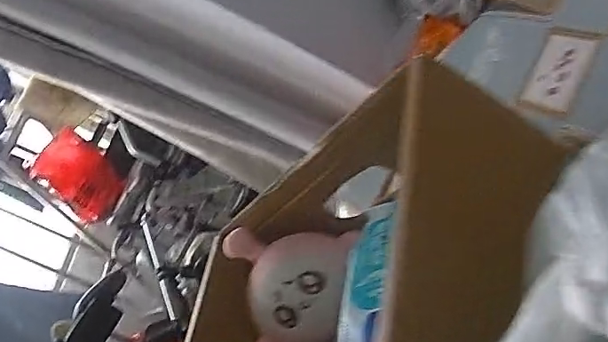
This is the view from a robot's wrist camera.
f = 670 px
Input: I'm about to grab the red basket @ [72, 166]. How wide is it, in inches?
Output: About 9.2in across.
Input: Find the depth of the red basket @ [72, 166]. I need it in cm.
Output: The camera is 241.5cm from the red basket @ [72, 166].
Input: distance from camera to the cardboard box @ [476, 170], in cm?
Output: Depth: 34.6cm.
